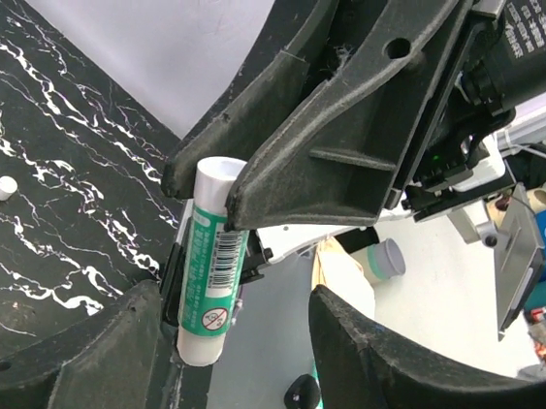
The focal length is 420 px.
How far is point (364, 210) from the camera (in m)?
0.16
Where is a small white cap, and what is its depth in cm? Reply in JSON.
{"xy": [5, 188], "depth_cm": 45.8}
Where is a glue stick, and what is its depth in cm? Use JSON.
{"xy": [216, 246], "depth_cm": 13.0}
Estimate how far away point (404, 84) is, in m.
0.15
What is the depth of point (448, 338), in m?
2.41
